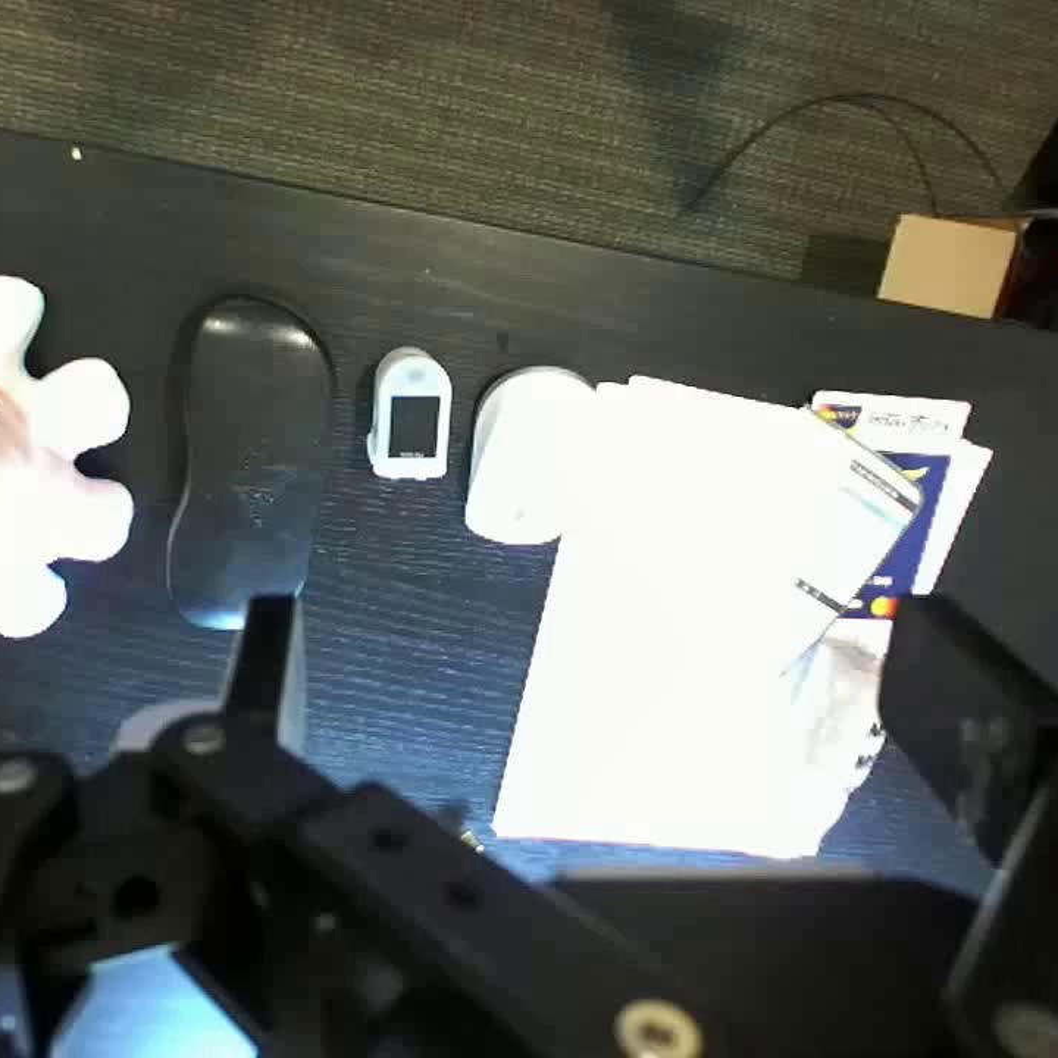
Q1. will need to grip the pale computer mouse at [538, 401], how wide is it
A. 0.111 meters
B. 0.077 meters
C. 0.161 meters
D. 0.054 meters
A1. D.

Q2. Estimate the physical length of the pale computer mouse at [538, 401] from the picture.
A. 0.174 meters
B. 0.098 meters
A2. B.

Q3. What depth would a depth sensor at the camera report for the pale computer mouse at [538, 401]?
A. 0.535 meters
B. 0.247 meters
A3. A.

